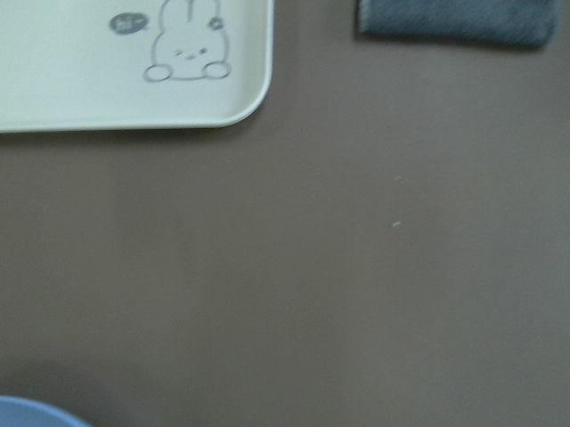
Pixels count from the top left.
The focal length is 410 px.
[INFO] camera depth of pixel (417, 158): 11 inches
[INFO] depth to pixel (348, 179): 11 inches
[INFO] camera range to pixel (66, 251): 11 inches
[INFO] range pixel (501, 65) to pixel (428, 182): 4 inches
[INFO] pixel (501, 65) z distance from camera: 11 inches
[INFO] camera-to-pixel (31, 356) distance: 11 inches
